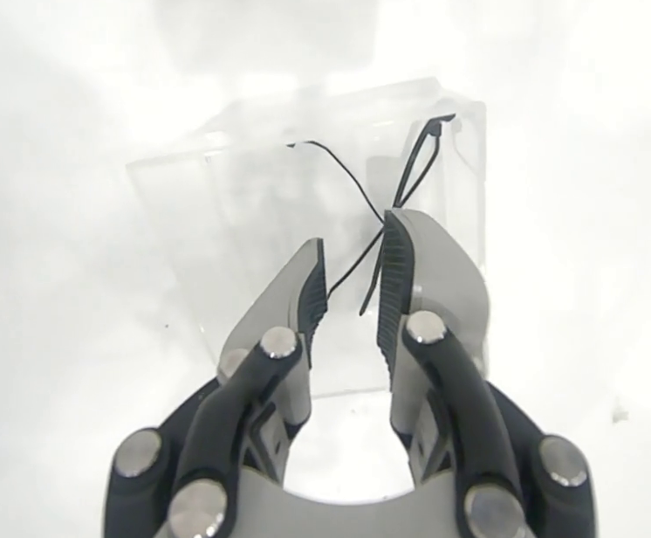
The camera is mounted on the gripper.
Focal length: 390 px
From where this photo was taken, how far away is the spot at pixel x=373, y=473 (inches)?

Seen from the camera, the spot at pixel x=373, y=473 lies at a depth of 9.2 in.

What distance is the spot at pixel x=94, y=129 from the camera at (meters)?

The camera is separated from the spot at pixel x=94, y=129 by 0.138 m.

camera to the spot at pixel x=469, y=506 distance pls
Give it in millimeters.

The spot at pixel x=469, y=506 is at a depth of 58 mm.

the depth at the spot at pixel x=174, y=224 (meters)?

Looking through the camera, the spot at pixel x=174, y=224 is about 0.155 m away.

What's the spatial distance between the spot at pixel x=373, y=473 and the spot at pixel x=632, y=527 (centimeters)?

The spot at pixel x=373, y=473 and the spot at pixel x=632, y=527 are 17.2 cm apart.

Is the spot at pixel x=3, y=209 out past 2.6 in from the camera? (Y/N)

Y

